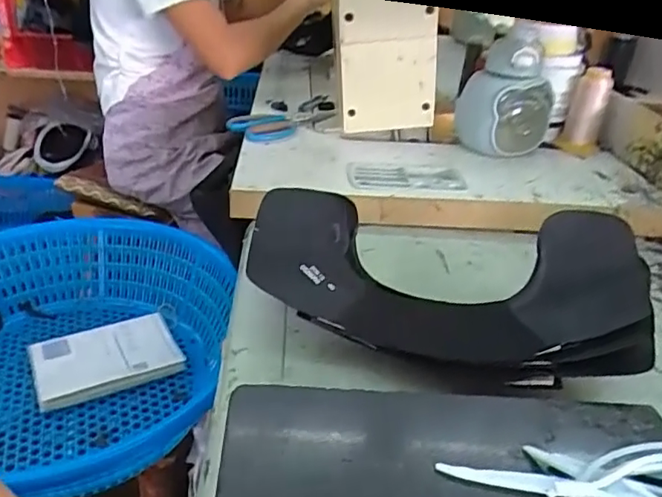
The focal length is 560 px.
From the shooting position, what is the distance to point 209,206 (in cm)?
72.4

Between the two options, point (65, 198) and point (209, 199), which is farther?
point (65, 198)

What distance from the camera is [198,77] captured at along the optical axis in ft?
4.193

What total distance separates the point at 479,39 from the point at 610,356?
2.420 ft

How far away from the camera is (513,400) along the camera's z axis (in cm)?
40.8

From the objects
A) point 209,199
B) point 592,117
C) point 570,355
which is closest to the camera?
point 570,355

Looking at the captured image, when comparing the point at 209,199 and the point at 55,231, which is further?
the point at 55,231

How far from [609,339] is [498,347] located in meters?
0.081

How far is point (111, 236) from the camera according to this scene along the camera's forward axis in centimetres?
95.3

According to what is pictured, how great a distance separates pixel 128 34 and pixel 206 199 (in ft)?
2.697

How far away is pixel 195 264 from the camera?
943mm

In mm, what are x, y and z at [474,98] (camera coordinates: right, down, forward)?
(198, -208, 800)

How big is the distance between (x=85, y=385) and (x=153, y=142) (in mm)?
581

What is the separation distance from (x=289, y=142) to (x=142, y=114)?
44.7 cm

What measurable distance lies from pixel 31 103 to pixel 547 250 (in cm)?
235.0

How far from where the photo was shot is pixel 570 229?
0.488 meters

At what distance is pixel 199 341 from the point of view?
2.964ft

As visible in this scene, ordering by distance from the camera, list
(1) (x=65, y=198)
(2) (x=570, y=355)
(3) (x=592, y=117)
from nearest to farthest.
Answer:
(2) (x=570, y=355) < (3) (x=592, y=117) < (1) (x=65, y=198)

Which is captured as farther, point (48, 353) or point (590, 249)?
point (48, 353)

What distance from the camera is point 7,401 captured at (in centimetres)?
75.6

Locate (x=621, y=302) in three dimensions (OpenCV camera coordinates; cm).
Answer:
(22.1, 4.1, 44.9)

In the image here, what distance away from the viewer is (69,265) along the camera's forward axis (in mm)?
958

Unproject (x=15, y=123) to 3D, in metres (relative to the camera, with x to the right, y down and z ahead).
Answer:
(-1.366, -0.542, 2.332)
